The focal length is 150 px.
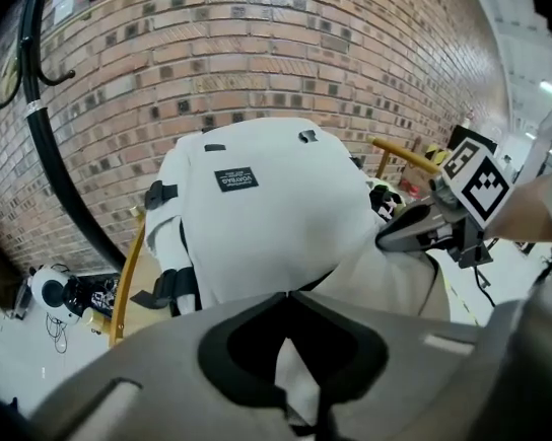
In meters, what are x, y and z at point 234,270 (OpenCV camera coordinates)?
(-0.036, 0.043, 0.129)

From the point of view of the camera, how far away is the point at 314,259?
0.151 meters

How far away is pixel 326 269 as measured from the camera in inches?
6.04

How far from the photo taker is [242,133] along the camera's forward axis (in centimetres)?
23.6

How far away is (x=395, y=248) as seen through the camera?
0.185 meters

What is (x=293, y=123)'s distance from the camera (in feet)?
0.897

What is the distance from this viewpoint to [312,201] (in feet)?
0.602

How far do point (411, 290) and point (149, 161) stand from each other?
0.781 meters

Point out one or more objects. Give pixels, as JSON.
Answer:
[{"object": "thin pale strip", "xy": [293, 383]}]

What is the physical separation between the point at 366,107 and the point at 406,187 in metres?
0.641

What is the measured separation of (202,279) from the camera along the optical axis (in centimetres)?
12.7

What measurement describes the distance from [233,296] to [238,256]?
35mm

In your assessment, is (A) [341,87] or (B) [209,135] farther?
(A) [341,87]

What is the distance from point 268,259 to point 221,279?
0.045 m

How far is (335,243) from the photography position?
0.166 m

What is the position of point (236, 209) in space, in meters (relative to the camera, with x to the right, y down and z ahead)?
(-0.040, -0.011, 0.153)

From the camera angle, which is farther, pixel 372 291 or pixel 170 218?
pixel 170 218

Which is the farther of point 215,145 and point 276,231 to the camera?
point 215,145
